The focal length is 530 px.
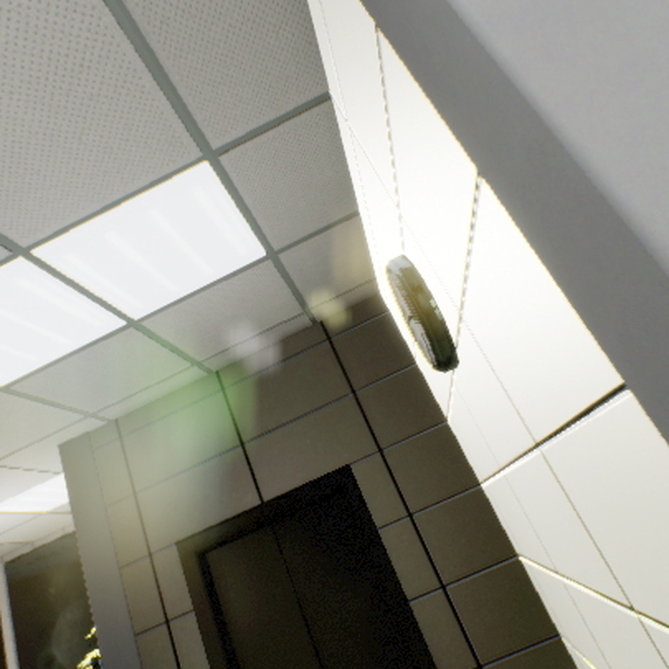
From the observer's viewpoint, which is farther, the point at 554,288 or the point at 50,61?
the point at 50,61

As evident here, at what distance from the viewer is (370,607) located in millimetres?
3873

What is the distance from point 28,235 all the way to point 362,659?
137 inches

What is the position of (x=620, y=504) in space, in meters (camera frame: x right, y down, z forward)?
(0.64, 0.39, 1.26)

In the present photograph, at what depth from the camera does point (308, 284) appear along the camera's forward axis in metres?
3.84

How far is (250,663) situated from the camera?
3882mm

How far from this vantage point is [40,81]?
1.73 metres

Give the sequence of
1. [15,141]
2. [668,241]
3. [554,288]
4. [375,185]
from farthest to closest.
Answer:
1. [375,185]
2. [15,141]
3. [554,288]
4. [668,241]

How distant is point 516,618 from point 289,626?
62.1 inches

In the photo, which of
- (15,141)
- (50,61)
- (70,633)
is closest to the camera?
(50,61)

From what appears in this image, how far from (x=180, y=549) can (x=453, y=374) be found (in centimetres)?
269

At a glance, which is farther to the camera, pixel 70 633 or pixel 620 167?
pixel 70 633

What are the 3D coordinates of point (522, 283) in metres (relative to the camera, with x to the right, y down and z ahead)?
(0.40, -0.11, 1.18)

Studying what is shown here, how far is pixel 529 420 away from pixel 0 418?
3641 millimetres

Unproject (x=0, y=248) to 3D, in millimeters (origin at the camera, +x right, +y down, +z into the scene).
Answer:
(-1526, -393, 2293)

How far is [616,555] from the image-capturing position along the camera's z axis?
4.86ft

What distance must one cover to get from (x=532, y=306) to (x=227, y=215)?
1.96 metres

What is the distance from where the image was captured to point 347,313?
449cm

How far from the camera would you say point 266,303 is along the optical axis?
3.82 m

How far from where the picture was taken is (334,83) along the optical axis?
2.14 metres

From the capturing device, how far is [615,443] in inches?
43.9

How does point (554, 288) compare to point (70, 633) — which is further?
point (70, 633)

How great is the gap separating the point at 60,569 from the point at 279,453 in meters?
5.03
